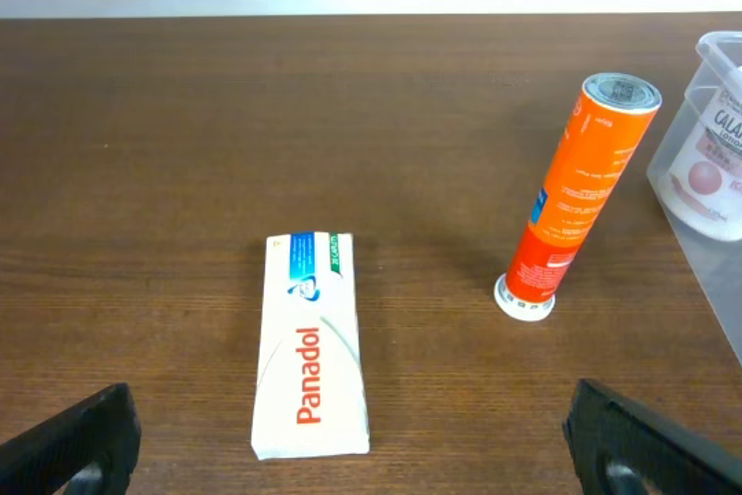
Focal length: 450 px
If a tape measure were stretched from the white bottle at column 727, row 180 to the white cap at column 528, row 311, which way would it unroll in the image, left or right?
left
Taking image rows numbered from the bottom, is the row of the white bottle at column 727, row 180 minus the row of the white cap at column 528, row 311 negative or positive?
positive
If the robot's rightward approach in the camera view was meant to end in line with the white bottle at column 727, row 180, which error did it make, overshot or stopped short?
stopped short
